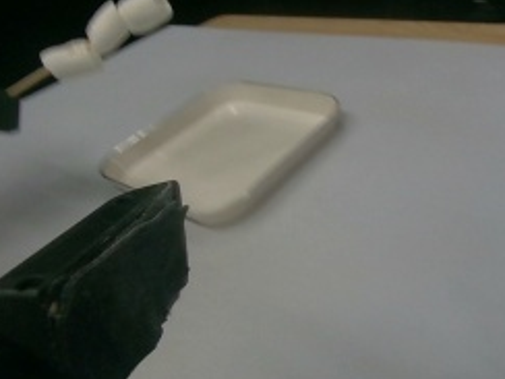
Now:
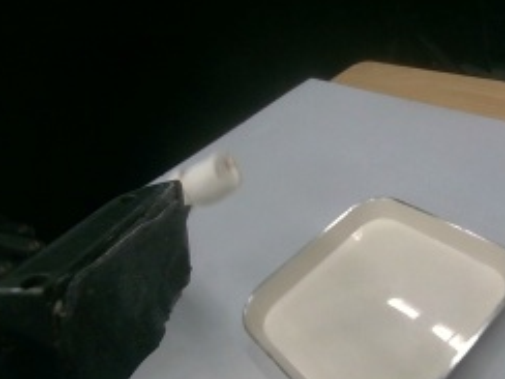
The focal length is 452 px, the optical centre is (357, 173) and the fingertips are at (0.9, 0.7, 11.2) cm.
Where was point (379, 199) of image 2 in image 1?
[231, 85]
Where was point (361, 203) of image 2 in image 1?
[212, 89]
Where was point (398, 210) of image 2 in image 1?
[249, 92]
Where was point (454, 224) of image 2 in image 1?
[297, 91]
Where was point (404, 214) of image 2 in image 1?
[255, 94]
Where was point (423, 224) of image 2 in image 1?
[272, 99]
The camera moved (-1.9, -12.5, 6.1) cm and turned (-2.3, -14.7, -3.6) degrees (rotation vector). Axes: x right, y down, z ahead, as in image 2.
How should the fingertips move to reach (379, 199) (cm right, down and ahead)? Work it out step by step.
Same point in image 1: (231, 85)
Lens distortion: small
With the camera's turn undone = (231, 85) rotated by (2.3, 14.7, 3.6) degrees = (356, 65)
Parallax in y = 65 - 199 = -134 px
Pixels from centre = 65 - 173 = -108 px
Depth = (focal length × move down - pixels from centre × move ahead) / parallax = (452 × (-12.5) - (-108) × 6.1) / (-134) = (-5650 - (-658.8)) / (-134) = -4991.2 / (-134) = 37.2 cm
Right of the camera = (x - centre x) × depth / focal length = (379 - 357) × 37.2 / 452 = 1.8 cm
Down from the camera = (y - centre y) × depth / focal length = (199 - 173) × 37.2 / 452 = 2.1 cm
Offset = (right, down, depth) - fingertips = (1.8, 2.1, 37.2) - (0.9, 0.7, 11.2) = (0.9, 1.4, 26.0) cm
Is that point where the fingertips would close? no
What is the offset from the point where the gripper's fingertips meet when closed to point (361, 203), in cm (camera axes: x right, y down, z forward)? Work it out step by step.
Same point in image 1: (212, 89)
Lens distortion: small
With the camera's turn undone = (212, 89) rotated by (2.3, 14.7, 3.6) degrees = (338, 69)
Parallax in y = 69 - 203 = -134 px
Pixels from centre = 69 - 173 = -104 px
Depth = (focal length × move down - pixels from centre × move ahead) / parallax = (452 × (-12.5) - (-104) × 6.1) / (-134) = (-5650 - (-634.4)) / (-134) = -5015.6 / (-134) = 37.4 cm
Right of the camera = (x - centre x) × depth / focal length = (361 - 357) × 37.4 / 452 = 0.3 cm
Down from the camera = (y - centre y) × depth / focal length = (203 - 173) × 37.4 / 452 = 2.5 cm
Offset = (right, down, depth) - fingertips = (0.3, 2.5, 37.4) - (0.9, 0.7, 11.2) = (-0.6, 1.8, 26.2) cm
Is that point where the fingertips would close? no
